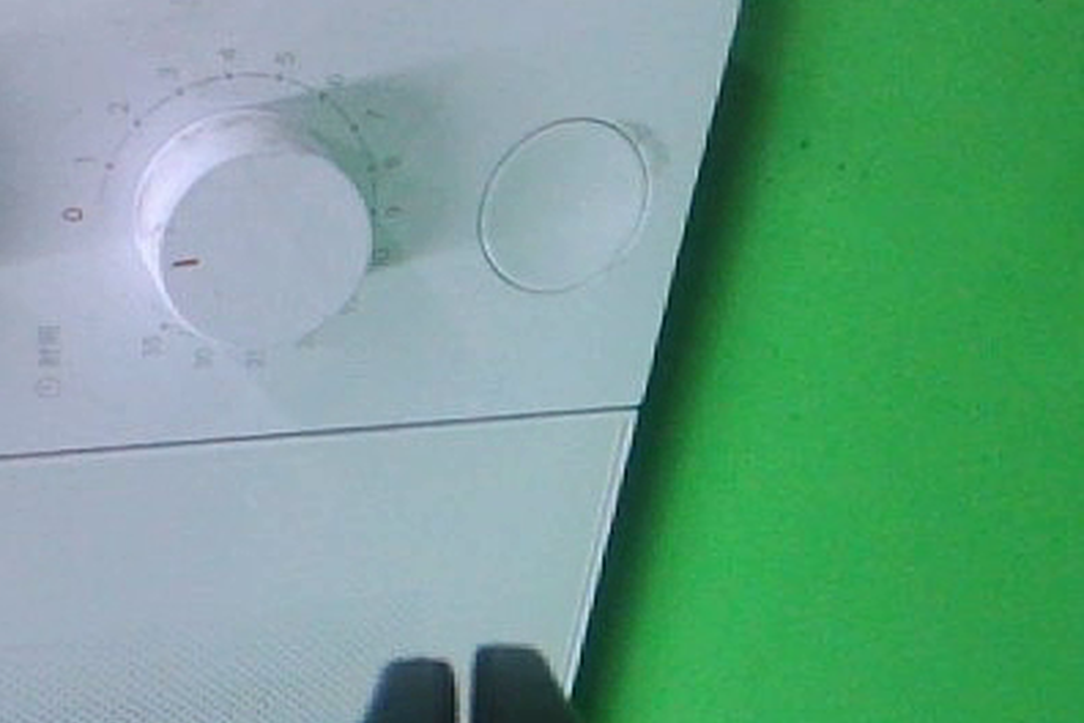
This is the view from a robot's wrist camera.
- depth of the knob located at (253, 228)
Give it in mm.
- About 215 mm from the camera.
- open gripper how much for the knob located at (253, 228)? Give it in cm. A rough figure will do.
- Approximately 3 cm.
